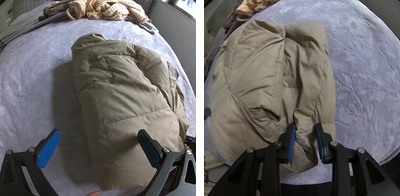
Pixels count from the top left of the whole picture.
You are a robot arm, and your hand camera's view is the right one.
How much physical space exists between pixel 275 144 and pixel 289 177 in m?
0.157

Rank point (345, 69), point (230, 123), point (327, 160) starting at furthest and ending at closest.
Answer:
point (345, 69) → point (230, 123) → point (327, 160)

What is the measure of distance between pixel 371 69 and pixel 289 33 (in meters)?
0.168

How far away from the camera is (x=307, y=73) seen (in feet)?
0.399

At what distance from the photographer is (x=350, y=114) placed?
0.469 feet

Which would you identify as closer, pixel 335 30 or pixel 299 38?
pixel 299 38

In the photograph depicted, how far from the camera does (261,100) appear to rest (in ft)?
0.364

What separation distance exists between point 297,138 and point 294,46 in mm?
137

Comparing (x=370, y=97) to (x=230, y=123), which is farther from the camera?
(x=370, y=97)

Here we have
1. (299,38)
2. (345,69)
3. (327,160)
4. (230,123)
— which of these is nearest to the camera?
(327,160)

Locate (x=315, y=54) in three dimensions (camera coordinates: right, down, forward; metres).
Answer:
(0.018, -0.064, 0.122)

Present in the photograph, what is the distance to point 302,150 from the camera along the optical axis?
10.3 centimetres

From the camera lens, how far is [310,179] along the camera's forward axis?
0.138m

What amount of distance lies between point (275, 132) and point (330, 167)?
0.127 metres

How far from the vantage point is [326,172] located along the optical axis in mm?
133

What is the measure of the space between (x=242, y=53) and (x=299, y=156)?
0.181 meters

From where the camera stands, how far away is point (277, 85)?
123 mm

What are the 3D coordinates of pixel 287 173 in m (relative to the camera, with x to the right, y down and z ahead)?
(-0.033, 0.166, 0.151)

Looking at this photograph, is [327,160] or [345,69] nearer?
[327,160]

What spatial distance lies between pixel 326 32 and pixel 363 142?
25.6 cm

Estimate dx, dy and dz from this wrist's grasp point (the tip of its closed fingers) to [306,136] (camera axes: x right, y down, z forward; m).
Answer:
(0.000, 0.008, -0.017)

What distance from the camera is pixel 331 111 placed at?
5.04 inches

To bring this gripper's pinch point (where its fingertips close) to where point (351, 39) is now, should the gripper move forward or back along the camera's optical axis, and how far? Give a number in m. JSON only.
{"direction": "forward", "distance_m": 0.030}

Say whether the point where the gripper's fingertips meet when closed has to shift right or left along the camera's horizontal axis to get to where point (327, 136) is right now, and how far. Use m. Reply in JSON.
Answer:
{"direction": "right", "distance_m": 0.021}

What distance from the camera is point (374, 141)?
4.63 inches

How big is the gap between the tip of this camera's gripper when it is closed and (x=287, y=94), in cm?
5.3

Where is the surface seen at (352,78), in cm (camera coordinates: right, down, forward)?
(9.2, -3.7, 15.0)
